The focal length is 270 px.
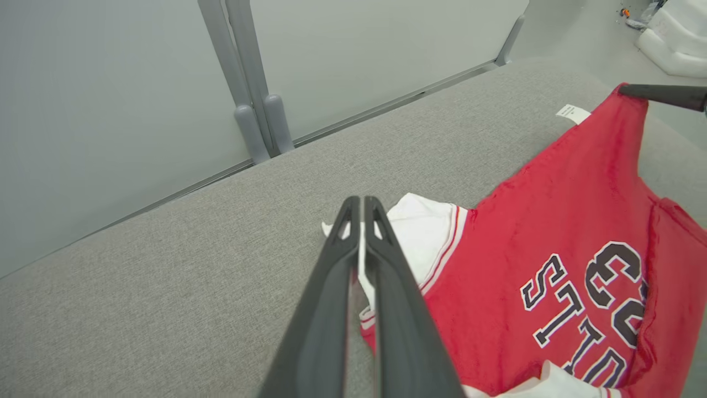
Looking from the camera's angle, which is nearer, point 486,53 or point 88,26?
point 88,26

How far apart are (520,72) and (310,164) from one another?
44.4cm

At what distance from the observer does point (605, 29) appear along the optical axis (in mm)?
1560

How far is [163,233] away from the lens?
0.279 meters

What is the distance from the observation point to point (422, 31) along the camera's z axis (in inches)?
28.02

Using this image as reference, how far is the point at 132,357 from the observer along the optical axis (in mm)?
209

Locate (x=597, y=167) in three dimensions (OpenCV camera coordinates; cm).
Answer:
(30.5, -2.8, 32.6)

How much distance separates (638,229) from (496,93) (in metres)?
0.273

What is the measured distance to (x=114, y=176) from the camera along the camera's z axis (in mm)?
511

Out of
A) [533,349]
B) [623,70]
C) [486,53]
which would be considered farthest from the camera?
[623,70]

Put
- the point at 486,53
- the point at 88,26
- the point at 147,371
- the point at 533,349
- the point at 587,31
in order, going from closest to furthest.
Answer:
the point at 147,371
the point at 533,349
the point at 88,26
the point at 486,53
the point at 587,31

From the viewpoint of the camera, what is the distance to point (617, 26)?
63.27 inches

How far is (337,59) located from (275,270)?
1.733ft

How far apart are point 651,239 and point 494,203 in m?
0.192

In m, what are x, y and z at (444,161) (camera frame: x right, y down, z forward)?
(0.117, -0.036, 0.345)

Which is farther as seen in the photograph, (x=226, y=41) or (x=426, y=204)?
(x=226, y=41)

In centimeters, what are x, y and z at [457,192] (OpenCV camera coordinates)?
(12.3, 0.3, 31.7)

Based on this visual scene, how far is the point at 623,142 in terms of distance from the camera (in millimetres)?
318

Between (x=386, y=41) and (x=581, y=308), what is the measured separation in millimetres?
651

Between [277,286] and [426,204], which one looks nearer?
[277,286]

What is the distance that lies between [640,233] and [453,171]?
0.226 meters

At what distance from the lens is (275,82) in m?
0.575

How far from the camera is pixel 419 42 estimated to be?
0.736 m
